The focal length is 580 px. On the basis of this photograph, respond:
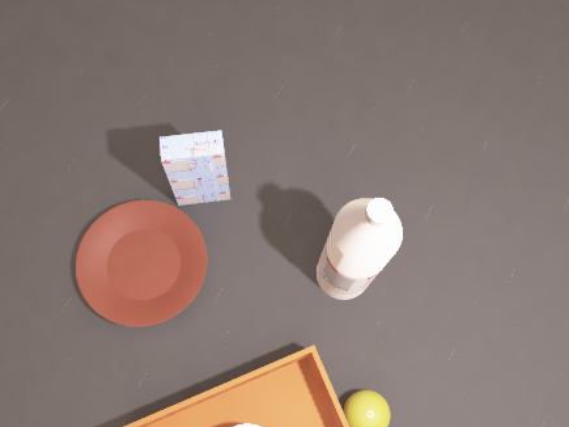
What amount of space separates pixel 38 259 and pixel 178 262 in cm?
22.6

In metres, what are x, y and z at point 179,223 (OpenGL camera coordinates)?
(-0.171, -0.016, -0.957)

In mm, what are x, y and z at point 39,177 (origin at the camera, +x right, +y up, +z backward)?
(-414, 60, -989)

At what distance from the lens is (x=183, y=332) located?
914 millimetres

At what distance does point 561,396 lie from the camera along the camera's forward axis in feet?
2.970

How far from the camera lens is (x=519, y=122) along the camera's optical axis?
41.74 inches

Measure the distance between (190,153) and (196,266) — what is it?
8.13 inches

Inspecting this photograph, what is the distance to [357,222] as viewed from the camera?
693mm

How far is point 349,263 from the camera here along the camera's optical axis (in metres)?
0.741

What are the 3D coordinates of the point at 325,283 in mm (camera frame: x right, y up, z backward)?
(63, -109, -904)

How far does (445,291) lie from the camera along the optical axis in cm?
95.3

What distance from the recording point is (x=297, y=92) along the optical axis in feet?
3.485

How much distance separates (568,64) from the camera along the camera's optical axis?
3.622 ft

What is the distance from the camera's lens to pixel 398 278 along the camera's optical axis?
0.957m
